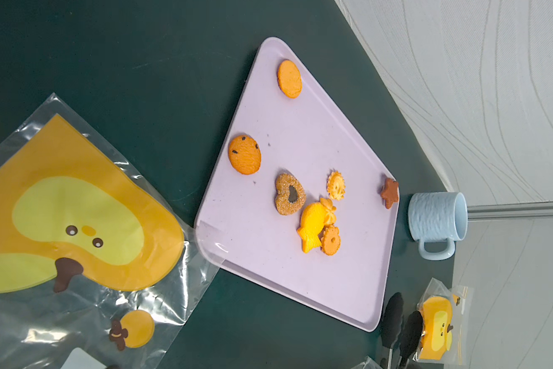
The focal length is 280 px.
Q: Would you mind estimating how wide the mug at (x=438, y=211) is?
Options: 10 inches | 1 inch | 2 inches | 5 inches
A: 5 inches
